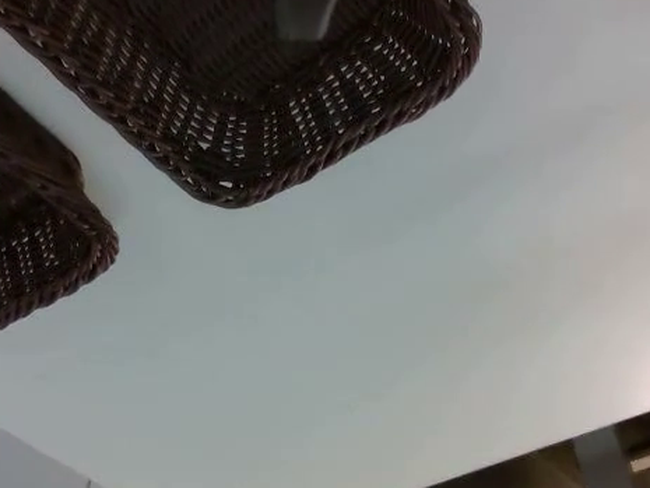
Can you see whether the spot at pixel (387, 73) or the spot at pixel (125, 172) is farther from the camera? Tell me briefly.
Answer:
The spot at pixel (125, 172), I'd say.
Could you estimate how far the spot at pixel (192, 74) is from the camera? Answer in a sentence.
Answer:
It's 500 mm away.
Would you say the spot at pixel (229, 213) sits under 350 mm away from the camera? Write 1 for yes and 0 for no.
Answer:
0
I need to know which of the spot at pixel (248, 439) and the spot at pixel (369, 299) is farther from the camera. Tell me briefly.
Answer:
Farther: the spot at pixel (248, 439)
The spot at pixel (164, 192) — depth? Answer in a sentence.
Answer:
It's about 581 mm away.
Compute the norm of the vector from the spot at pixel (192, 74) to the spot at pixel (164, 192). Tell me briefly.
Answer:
Around 109 mm, point to point.
